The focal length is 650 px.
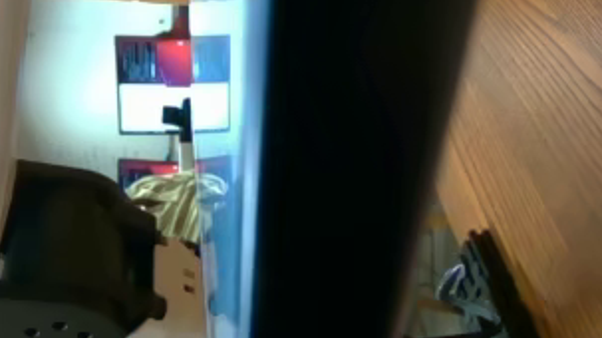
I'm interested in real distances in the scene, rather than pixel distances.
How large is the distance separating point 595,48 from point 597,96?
0.034 m

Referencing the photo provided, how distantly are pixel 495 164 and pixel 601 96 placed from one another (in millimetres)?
153

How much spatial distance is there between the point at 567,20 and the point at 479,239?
0.682 ft

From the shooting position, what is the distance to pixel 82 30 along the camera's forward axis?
10.549ft

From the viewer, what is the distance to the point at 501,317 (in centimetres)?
53.4

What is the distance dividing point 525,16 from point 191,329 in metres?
0.381

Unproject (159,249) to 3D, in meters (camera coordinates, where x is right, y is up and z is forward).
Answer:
(-0.077, -0.044, 0.352)

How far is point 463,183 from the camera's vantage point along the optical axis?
0.655 m

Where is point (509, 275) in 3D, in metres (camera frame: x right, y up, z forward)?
(0.181, -0.092, 0.567)

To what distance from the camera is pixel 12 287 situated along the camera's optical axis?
0.935 feet

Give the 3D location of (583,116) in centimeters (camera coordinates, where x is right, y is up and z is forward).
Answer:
(20.4, 3.8, 46.9)

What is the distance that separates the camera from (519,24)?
0.549 metres

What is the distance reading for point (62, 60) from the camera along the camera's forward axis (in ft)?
10.656

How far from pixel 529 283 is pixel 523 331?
0.128 feet

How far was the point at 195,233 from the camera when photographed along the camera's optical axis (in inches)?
14.68

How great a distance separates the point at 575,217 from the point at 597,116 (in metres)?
0.076

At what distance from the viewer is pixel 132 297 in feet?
1.053

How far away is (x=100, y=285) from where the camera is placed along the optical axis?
0.997 feet
